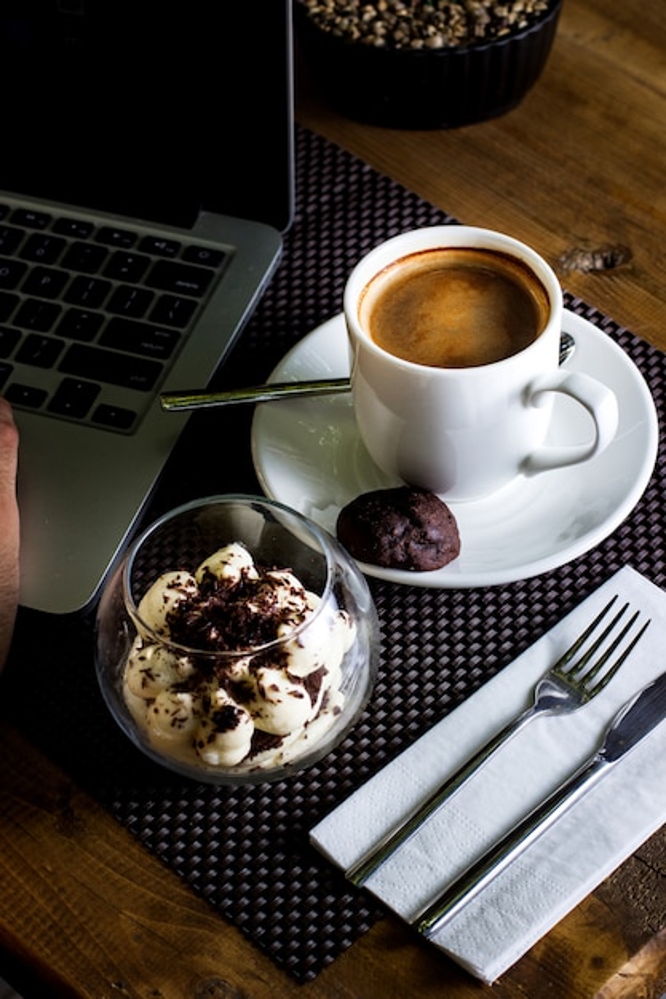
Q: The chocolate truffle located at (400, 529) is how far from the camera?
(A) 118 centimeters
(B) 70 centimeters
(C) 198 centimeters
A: B
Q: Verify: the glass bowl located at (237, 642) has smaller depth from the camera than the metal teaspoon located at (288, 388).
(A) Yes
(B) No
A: A
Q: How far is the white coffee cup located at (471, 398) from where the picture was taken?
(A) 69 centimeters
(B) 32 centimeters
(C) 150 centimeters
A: A
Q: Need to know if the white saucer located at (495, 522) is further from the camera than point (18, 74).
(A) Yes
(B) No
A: B
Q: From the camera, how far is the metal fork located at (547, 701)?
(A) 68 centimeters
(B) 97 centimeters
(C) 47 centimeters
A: A
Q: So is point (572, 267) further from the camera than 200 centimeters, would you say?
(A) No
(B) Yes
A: A
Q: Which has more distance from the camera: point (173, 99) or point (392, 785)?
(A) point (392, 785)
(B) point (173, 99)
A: B
